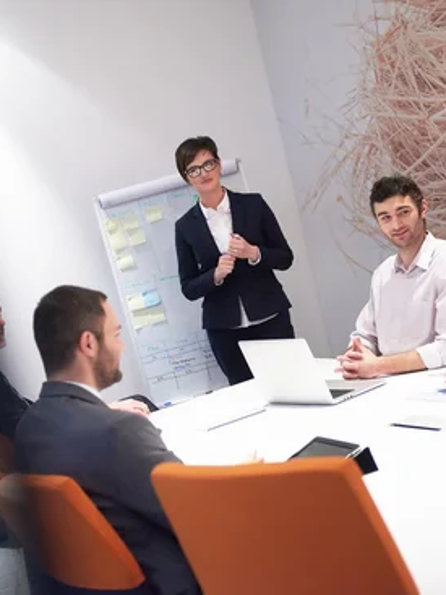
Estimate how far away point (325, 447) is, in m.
1.617
